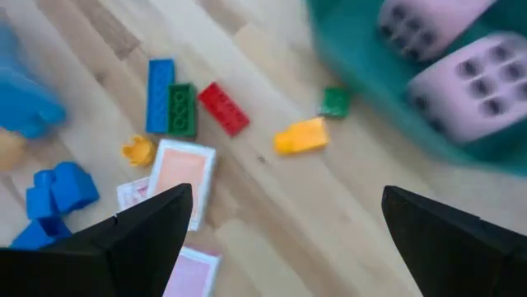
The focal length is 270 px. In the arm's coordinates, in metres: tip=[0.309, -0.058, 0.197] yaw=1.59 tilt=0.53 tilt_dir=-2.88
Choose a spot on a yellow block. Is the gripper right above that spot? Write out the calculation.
Yellow block: at (300, 135)
Going straight down, the gripper lands at: (297, 191)
Error right in the image ≈ 0.005 m
Error up in the image ≈ 0.061 m
Image right, in the arm's axes = (cos(yaw), sin(yaw)) = (cos(1.59), sin(1.59)) = (-0.019, 1.000)
Image up, in the arm's axes = (-sin(yaw), cos(yaw)) = (-1.000, -0.019)
Move = error right * image right + error up * image up = 0.005 * (-0.019, 1.000) + 0.061 * (-1.000, -0.019) = (-0.061, 0.004) m
New position = tip + move = (0.309, -0.058) + (-0.061, 0.004) = (0.248, -0.054) m
Distance to move = sqrt((-0.061)^2 + 0.004^2) = 0.061 m
Lined up (within 0.02 m)? 0.061 >= 0.02, so no
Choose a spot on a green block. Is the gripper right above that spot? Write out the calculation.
Green block: at (334, 101)
Going straight down, the gripper lands at: (297, 191)
Error right in the image ≈ 0.044 m
Error up in the image ≈ 0.102 m
Image right, in the arm's axes = (cos(yaw), sin(yaw)) = (cos(1.59), sin(1.59)) = (-0.019, 1.000)
Image up, in the arm's axes = (-sin(yaw), cos(yaw)) = (-1.000, -0.019)
Move = error right * image right + error up * image up = 0.044 * (-0.019, 1.000) + 0.102 * (-1.000, -0.019) = (-0.103, 0.042) m
New position = tip + move = (0.309, -0.058) + (-0.103, 0.042) = (0.206, -0.016) m
Distance to move = sqrt((-0.103)^2 + 0.042^2) = 0.111 m
Lined up (within 0.02 m)? 0.111 >= 0.02, so no
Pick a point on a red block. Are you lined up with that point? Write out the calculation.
Red block: at (222, 107)
Going straight down, the gripper lands at: (297, 191)
Error right in the image ≈ -0.087 m
Error up in the image ≈ 0.100 m
Image right, in the arm's axes = (cos(yaw), sin(yaw)) = (cos(1.59), sin(1.59)) = (-0.019, 1.000)
Image up, in the arm's axes = (-sin(yaw), cos(yaw)) = (-1.000, -0.019)
Move = error right * image right + error up * image up = -0.087 * (-0.019, 1.000) + 0.100 * (-1.000, -0.019) = (-0.098, -0.089) m
New position = tip + move = (0.309, -0.058) + (-0.098, -0.089) = (0.211, -0.147) m
Distance to move = sqrt((-0.098)^2 + (-0.089)^2) = 0.132 m
Lined up (within 0.02 m)? 0.132 >= 0.02, so no
